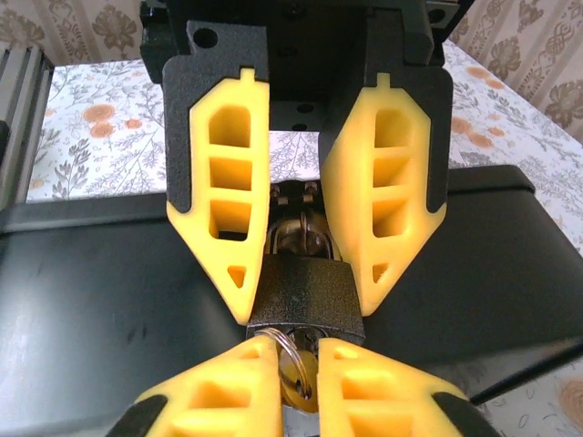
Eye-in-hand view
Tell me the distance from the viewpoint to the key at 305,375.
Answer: Around 8.5 cm.
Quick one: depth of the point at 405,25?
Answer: Roughly 9.2 cm from the viewpoint.
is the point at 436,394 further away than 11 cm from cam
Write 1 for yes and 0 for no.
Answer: 0
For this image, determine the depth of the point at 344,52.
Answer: About 10.8 cm from the camera.
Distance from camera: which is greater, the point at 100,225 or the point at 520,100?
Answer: The point at 520,100 sits farther back.
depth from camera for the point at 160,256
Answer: The camera is 13.2 cm from the point at 160,256.
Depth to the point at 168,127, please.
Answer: Approximately 8.6 cm.
